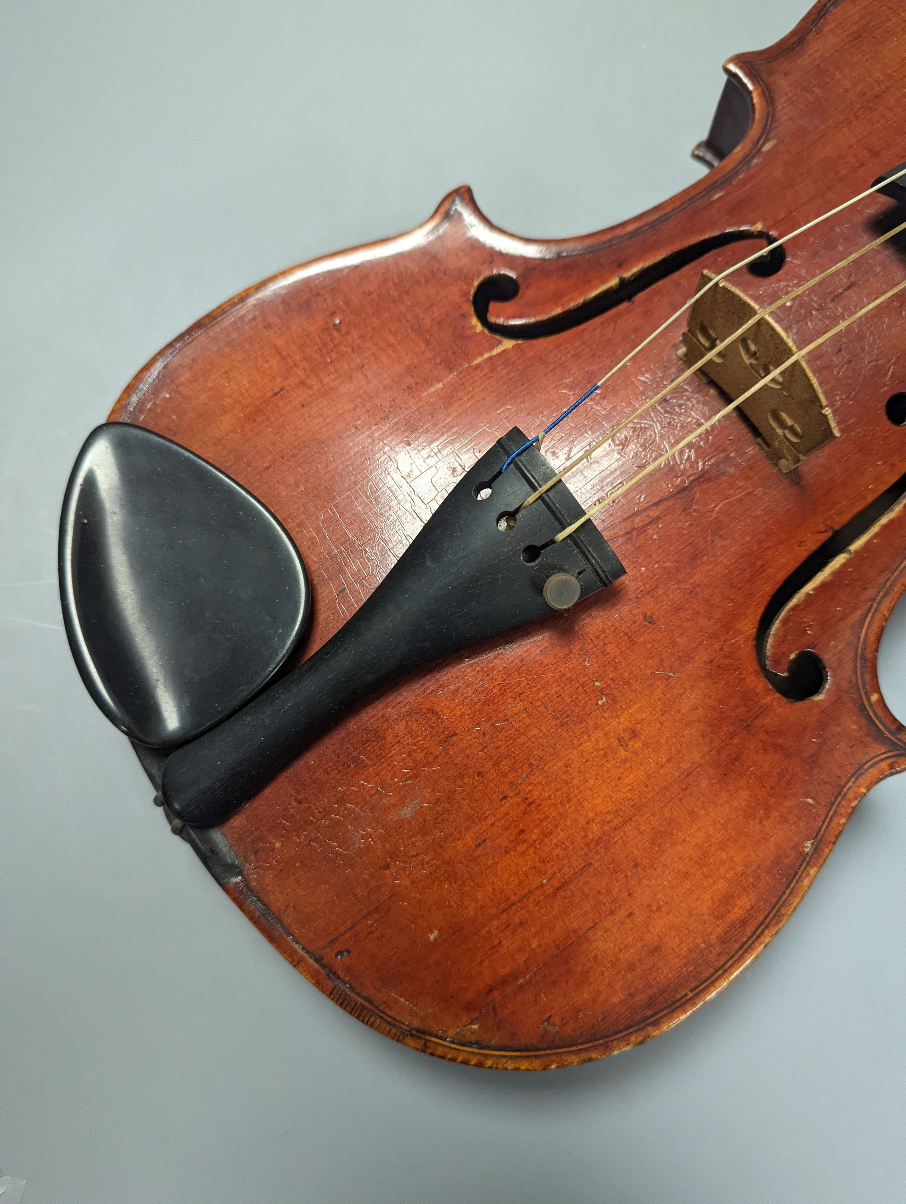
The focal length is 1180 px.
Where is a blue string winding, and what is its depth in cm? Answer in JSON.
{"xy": [550, 426], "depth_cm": 31.5}
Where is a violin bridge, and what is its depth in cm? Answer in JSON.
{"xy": [750, 360], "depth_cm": 30.8}
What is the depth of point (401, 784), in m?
0.300
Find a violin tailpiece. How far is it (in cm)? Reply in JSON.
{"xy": [407, 623], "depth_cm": 29.4}
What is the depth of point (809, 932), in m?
0.378
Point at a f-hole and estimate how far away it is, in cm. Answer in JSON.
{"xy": [616, 292], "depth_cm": 33.2}
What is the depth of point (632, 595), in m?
0.311
